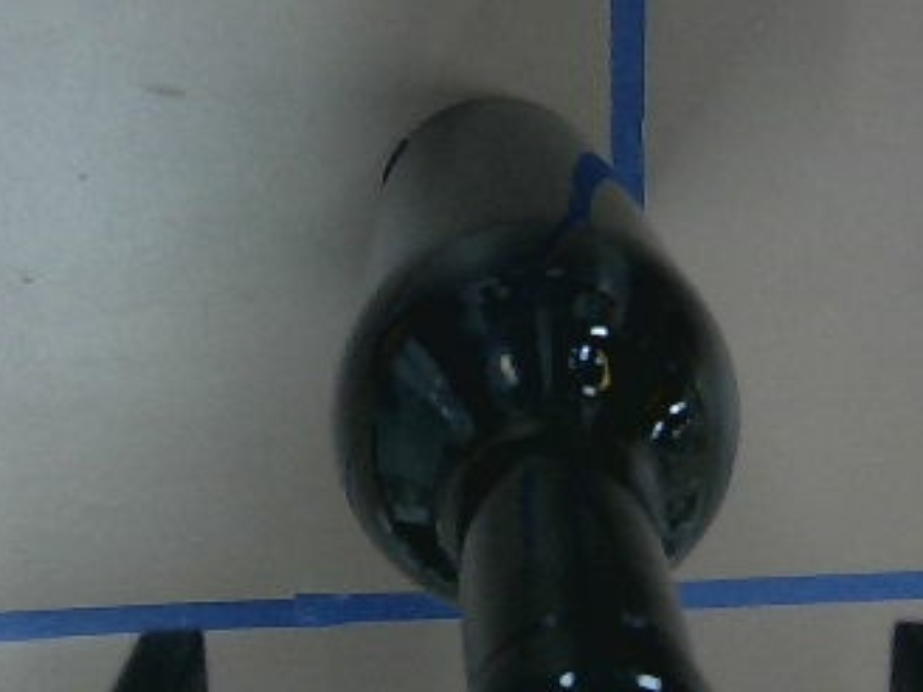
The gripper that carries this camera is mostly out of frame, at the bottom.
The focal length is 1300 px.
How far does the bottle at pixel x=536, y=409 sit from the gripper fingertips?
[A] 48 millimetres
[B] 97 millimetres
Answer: A
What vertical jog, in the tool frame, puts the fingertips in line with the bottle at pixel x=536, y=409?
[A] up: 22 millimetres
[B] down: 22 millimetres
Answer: A
